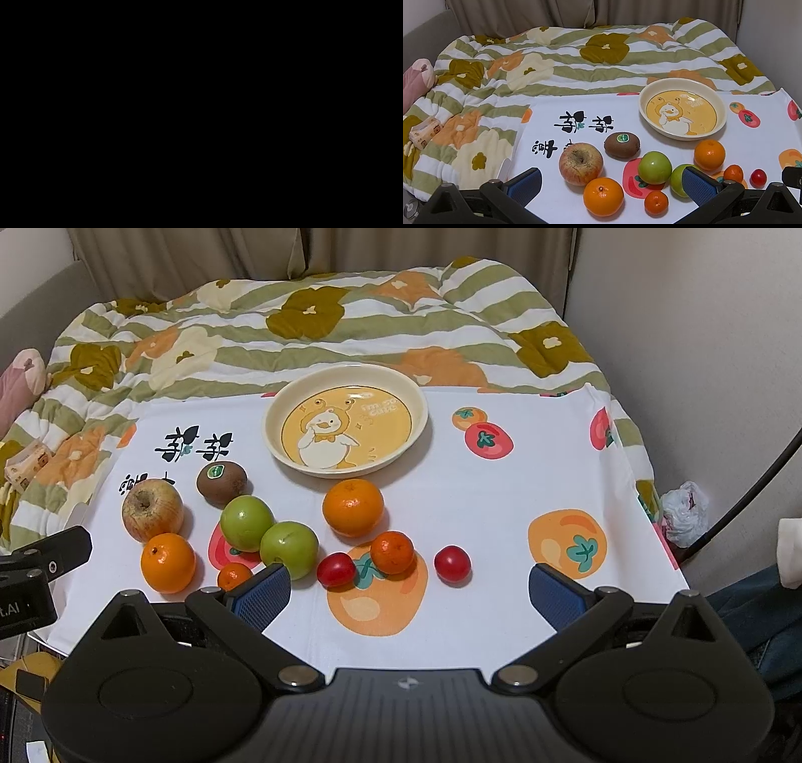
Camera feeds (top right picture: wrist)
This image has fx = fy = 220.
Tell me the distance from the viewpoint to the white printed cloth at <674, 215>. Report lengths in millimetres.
About 316mm
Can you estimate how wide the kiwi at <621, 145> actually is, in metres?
About 0.067m
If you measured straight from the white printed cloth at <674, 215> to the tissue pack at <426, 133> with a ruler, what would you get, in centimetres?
About 92.5cm
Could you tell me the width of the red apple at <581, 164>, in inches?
About 2.8in
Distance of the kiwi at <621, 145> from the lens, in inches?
About 15.3in
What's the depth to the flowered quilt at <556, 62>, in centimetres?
About 103.2cm
